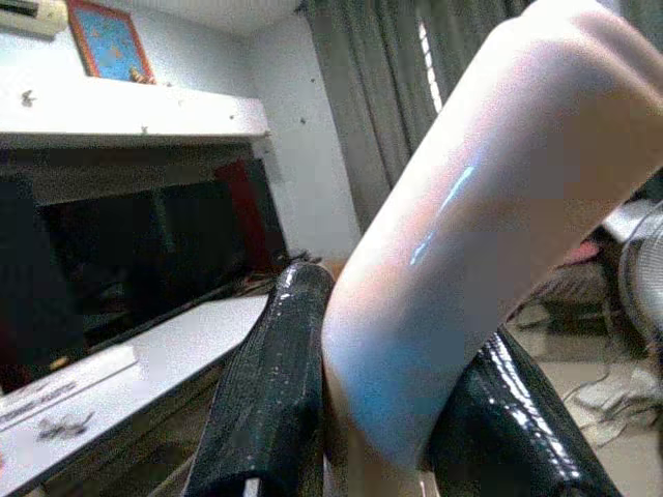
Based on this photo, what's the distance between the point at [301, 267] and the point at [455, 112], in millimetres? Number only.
46
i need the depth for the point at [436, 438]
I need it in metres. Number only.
0.065
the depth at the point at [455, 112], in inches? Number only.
2.4
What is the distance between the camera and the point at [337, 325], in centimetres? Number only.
6.6
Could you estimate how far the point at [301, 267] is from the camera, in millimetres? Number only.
93
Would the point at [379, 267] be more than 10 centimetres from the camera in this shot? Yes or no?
No.
